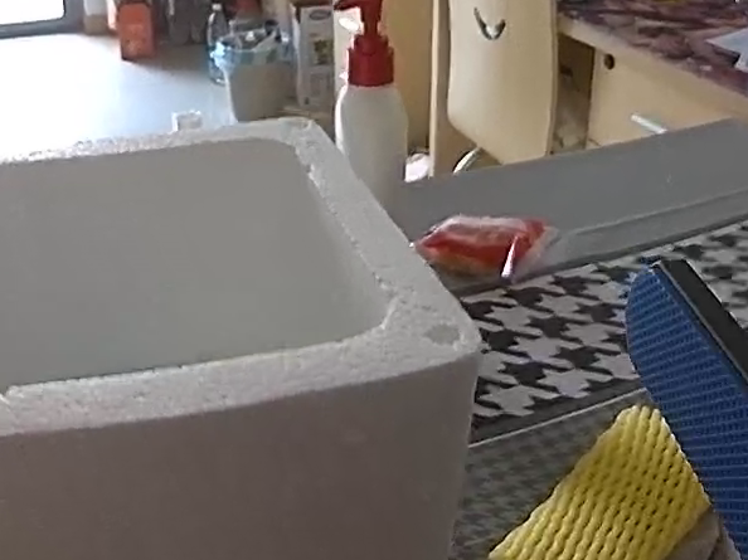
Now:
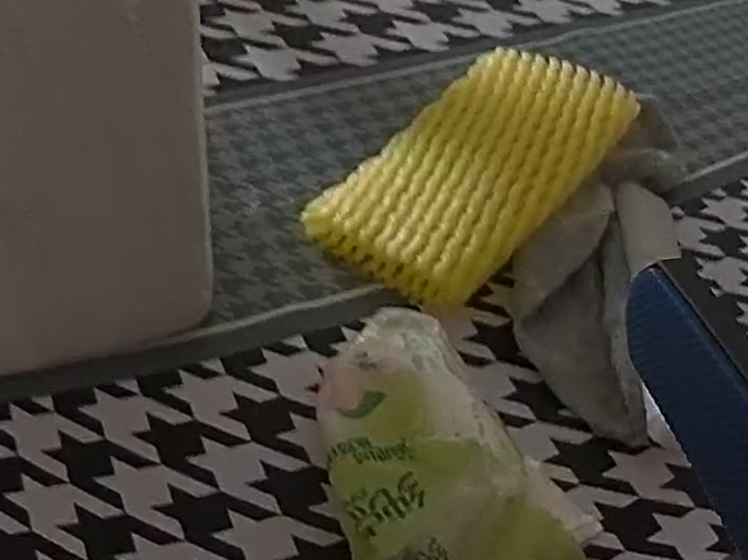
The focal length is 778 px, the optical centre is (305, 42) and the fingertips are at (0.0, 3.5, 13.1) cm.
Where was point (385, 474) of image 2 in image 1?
out of view
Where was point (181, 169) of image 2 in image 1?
out of view
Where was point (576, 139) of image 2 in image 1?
[691, 494]
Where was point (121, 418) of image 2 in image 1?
out of view
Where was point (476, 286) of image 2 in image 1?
out of view
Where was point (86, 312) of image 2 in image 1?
out of view
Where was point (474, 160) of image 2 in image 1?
[619, 511]
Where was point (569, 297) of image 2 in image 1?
out of view
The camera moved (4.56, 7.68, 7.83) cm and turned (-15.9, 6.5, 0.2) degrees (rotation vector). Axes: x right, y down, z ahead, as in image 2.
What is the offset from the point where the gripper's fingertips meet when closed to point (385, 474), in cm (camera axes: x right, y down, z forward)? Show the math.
Same point in image 1: out of view, so can't triangulate
Estimated depth ~ 15.2 cm
Right of the camera ~ 1.8 cm
Down from the camera ~ 9.5 cm
From the fingertips = (right, down, depth) - fingertips = (1.8, 9.5, 15.2) - (0.0, 3.5, 13.1) = (1.8, 6.0, 2.1) cm
If I closed now, would that point be between the fingertips? no
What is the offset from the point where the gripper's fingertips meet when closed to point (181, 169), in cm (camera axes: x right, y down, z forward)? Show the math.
Same point in image 1: out of view, so can't triangulate
Estimated depth ~ 17.7 cm
Right of the camera = (x - centre x) * depth / focal length = (181 - 305) * 17.7 / 778 = -2.8 cm
Down from the camera = (y - centre y) * depth / focal length = (169 - 42) * 17.7 / 778 = 2.9 cm
From the fingertips = (right, down, depth) - fingertips = (-2.8, 2.9, 17.7) - (0.0, 3.5, 13.1) = (-2.8, -0.6, 4.6) cm
If I closed now, would that point be between the fingertips? no
